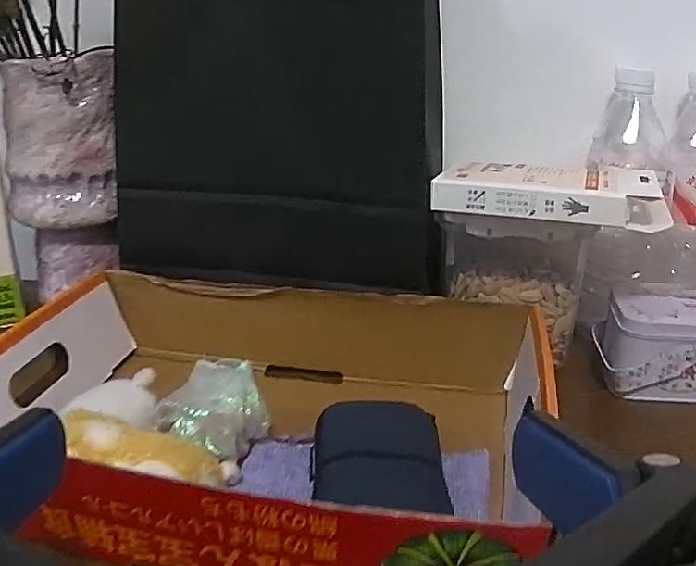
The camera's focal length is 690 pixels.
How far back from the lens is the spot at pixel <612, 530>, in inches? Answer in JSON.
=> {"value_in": 2.9}
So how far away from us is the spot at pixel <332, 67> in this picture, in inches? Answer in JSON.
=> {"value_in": 18.3}
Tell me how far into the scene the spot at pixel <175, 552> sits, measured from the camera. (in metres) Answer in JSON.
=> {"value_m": 0.295}
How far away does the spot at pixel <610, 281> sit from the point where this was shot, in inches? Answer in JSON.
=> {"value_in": 20.4}
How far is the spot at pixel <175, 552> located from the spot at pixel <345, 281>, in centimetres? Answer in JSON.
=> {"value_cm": 26.4}
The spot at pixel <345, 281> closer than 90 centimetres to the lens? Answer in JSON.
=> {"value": true}
